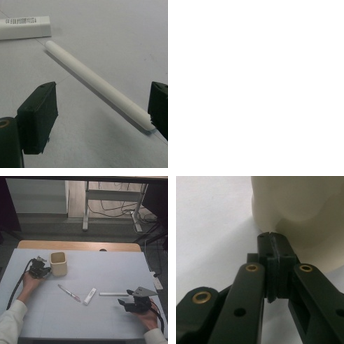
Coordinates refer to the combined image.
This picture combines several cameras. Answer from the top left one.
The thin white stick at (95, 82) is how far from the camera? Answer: 0.150 m
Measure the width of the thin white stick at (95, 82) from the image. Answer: 0.012 m
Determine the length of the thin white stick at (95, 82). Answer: 0.143 m
